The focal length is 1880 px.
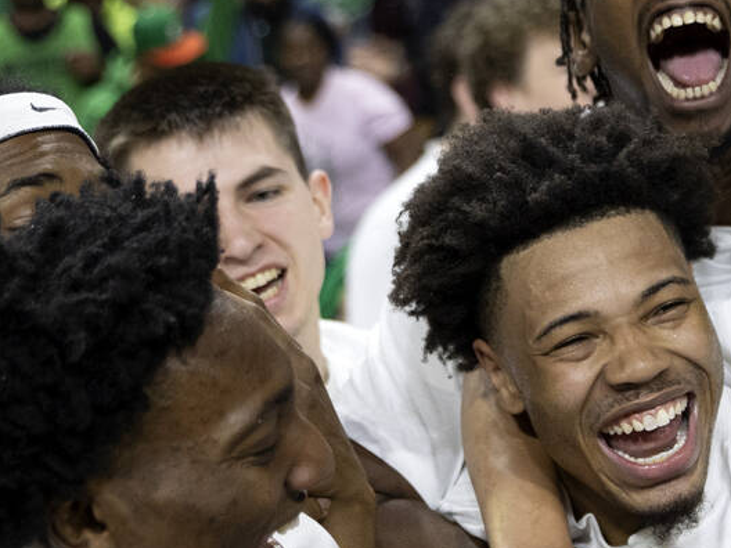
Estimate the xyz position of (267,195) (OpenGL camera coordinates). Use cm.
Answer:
(-21, 17, -401)

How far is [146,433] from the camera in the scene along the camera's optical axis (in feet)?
7.99

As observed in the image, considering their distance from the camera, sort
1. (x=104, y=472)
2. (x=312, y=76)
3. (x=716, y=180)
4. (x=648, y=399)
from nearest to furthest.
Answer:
1. (x=104, y=472)
2. (x=648, y=399)
3. (x=716, y=180)
4. (x=312, y=76)

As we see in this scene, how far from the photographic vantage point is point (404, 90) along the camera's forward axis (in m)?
9.23

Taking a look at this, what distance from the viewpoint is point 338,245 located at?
8304 millimetres

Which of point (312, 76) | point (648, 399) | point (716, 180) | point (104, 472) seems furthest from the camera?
point (312, 76)

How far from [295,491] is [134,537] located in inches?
9.3

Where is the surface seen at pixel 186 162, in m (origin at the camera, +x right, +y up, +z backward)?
(-0.37, 0.23, -3.94)

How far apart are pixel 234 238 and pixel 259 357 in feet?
4.66

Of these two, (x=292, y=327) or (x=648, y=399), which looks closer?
(x=648, y=399)

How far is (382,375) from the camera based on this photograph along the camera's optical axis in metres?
3.70

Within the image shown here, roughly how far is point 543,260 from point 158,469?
892mm

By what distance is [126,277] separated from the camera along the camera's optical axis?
7.92 feet

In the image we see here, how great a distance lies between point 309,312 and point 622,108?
97cm

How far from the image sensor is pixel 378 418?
3669mm

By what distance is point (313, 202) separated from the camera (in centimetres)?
417

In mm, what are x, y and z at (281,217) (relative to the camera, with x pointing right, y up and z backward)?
(-176, 118, -3982)

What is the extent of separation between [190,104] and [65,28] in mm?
5136

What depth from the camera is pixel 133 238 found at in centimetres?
247

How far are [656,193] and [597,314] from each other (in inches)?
11.7

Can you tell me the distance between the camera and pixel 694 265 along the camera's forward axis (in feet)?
11.5

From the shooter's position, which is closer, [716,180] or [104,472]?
[104,472]

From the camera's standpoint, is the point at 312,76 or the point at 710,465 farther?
the point at 312,76
